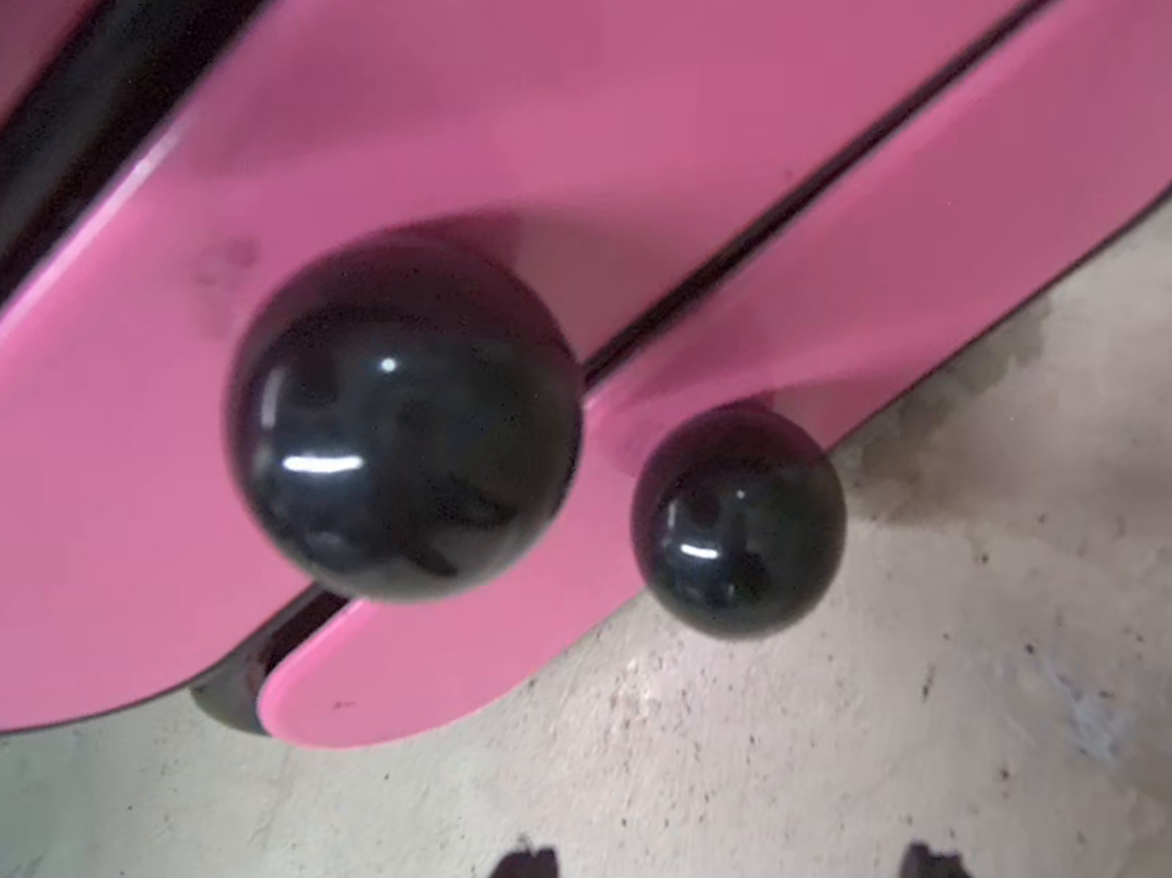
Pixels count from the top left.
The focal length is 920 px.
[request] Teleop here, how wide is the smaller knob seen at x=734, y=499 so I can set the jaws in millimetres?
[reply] ~29 mm.
